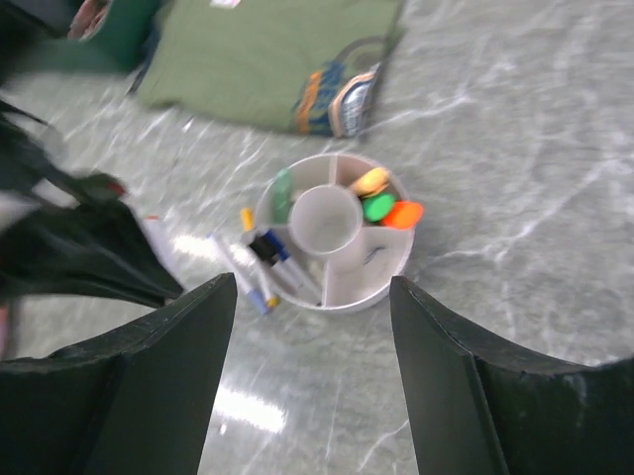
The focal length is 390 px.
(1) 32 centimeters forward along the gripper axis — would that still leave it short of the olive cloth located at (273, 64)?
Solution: Yes
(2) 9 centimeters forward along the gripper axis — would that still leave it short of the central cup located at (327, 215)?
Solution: Yes
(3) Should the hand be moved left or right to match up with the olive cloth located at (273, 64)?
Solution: Left
